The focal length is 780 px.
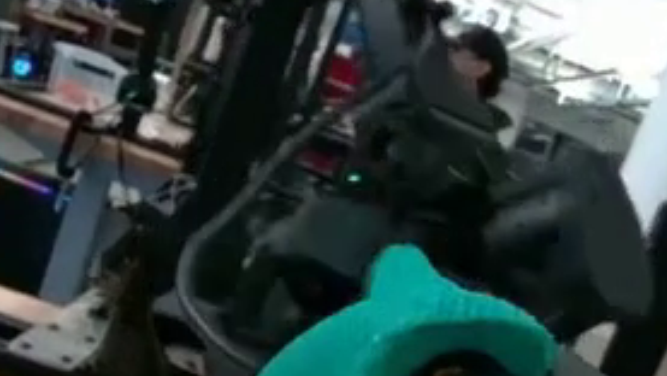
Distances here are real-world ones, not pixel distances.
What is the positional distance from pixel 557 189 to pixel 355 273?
102 mm

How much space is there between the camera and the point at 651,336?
0.565 m

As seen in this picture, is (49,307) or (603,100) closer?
(49,307)

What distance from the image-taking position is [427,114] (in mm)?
404

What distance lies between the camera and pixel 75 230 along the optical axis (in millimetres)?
2268

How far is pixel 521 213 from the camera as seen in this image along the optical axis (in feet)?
1.105

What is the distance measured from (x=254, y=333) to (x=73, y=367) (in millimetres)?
321

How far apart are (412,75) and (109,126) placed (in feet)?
6.146

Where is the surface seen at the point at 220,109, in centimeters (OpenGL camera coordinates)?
(-7.8, 5.4, -58.2)

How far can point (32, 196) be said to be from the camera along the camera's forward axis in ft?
7.604

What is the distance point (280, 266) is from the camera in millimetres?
319

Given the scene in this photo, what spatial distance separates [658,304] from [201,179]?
1.158 feet

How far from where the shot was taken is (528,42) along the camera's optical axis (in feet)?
14.375

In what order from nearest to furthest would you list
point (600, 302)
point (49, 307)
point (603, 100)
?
1. point (600, 302)
2. point (49, 307)
3. point (603, 100)

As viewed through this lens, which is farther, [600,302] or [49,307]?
[49,307]

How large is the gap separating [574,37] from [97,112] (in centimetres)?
292.3

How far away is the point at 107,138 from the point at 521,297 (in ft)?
6.276

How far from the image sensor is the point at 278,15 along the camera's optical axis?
22.42 inches

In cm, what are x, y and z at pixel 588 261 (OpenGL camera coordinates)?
(10.5, -3.0, -31.0)

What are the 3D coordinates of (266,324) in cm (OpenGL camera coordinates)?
(-2.7, -5.8, -33.2)

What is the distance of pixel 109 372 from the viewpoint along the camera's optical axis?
613 mm

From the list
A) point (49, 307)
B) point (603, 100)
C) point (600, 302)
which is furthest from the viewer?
point (603, 100)
